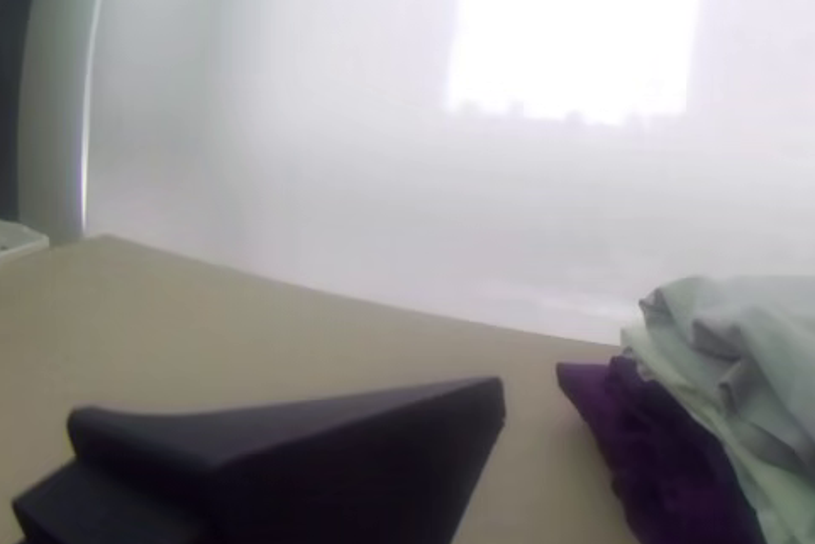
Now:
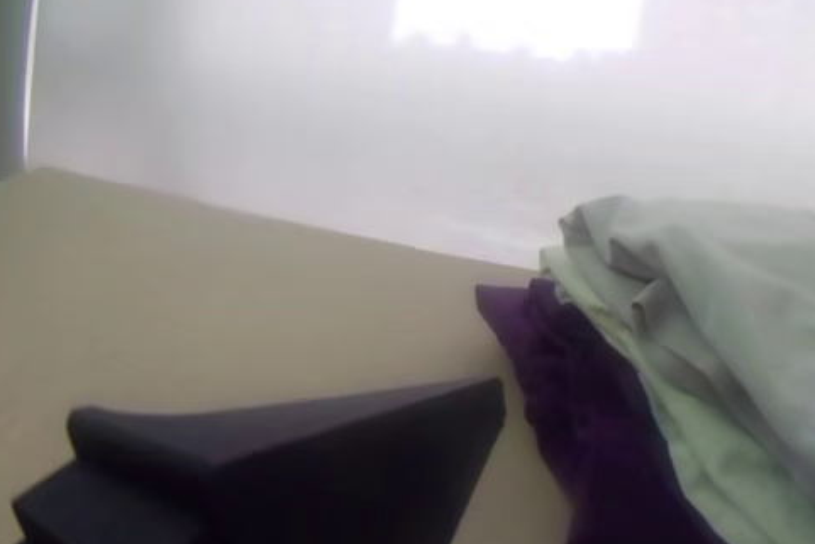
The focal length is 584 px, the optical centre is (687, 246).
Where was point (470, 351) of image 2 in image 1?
[553, 428]
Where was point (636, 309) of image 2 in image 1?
[723, 388]
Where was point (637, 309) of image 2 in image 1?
[725, 388]
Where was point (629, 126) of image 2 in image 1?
[691, 197]
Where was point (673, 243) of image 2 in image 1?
[756, 324]
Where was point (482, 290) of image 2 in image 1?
[562, 368]
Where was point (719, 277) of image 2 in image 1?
[801, 355]
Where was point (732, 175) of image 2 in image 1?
[794, 241]
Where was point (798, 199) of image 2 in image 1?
out of view
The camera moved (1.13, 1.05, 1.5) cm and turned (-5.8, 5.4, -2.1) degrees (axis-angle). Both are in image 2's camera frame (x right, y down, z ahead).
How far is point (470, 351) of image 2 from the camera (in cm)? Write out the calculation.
In image 1: (553, 428)
Lens distortion: too large to triangulate
Depth ~ 36.8 cm
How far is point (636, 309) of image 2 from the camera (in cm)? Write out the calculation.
In image 1: (723, 388)
Lens distortion: small
Corrected for the turn = (723, 388) rotated by (5.8, -5.4, 2.1) degrees = (664, 327)
Disparity in x = 664 - 636 = 28 px
Pixels from centre = 664 - 687 = -23 px
Depth = (focal length * move right - pixels from centre * move ahead) / disparity = (584 * 1.13 - (-23) * 1.5) / 28 = (659.92 - (-34.5)) / 28 = 694.42 / 28 = 24.8 cm
